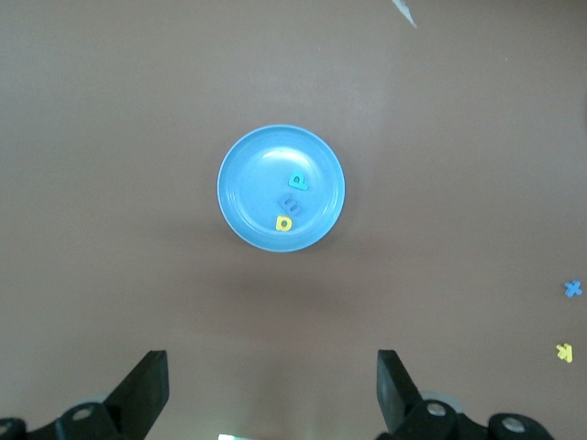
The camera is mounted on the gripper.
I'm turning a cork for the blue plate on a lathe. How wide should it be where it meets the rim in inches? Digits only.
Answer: 7
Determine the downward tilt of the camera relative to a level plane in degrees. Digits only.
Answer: 80
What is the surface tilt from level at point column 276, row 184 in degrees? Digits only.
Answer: 1
